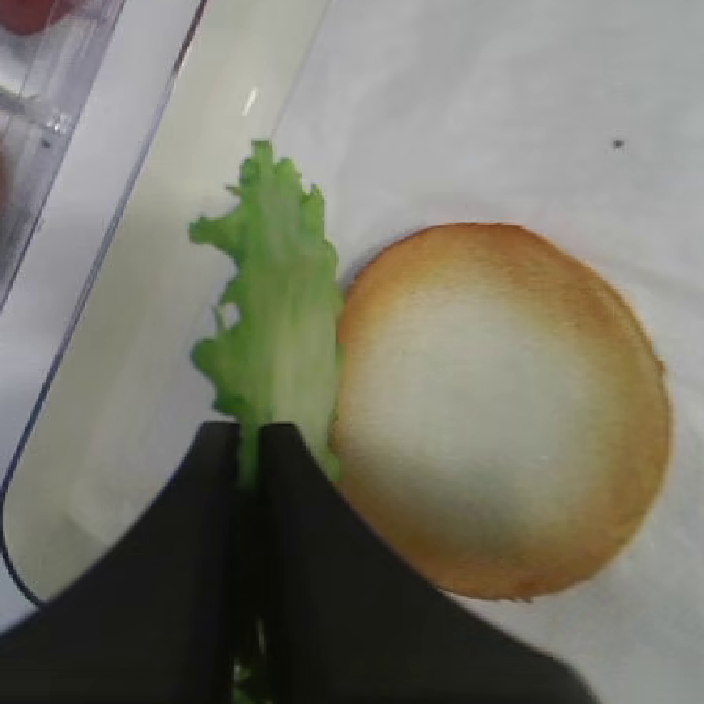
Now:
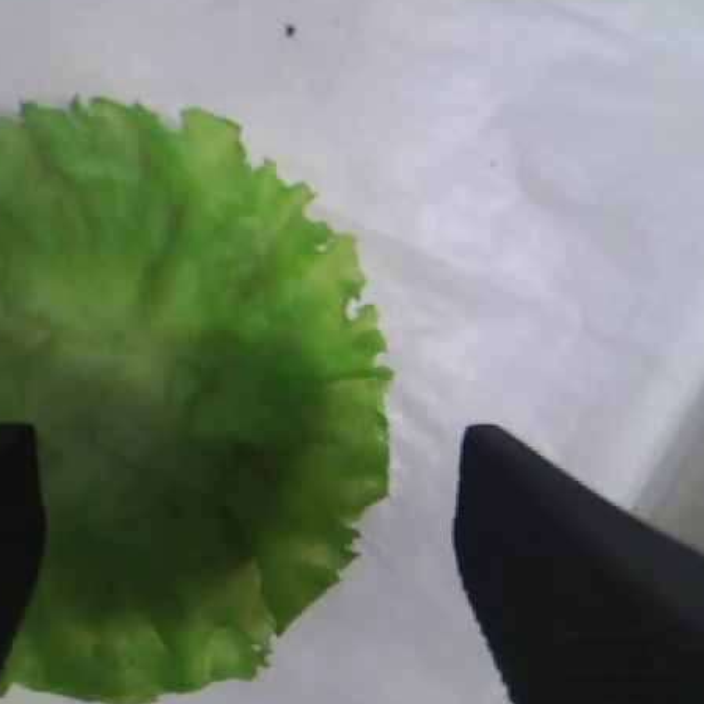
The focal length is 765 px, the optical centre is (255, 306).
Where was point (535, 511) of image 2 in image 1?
on the gripper
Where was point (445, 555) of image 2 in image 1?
out of view
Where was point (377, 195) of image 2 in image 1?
out of view
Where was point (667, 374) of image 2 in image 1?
out of view
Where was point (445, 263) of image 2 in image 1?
out of view
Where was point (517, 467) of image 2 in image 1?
on the gripper
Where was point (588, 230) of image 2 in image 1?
out of view
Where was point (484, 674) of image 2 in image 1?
out of view
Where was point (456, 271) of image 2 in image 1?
out of view
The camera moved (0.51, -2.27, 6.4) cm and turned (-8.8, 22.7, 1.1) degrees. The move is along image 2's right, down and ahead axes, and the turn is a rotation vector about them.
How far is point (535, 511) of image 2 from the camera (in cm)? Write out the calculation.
In image 1: it moves with the camera, so can't triangulate
Depth: about 9.4 cm
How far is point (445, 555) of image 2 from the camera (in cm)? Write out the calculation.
In image 1: out of view, so can't triangulate
Depth: about 16.6 cm
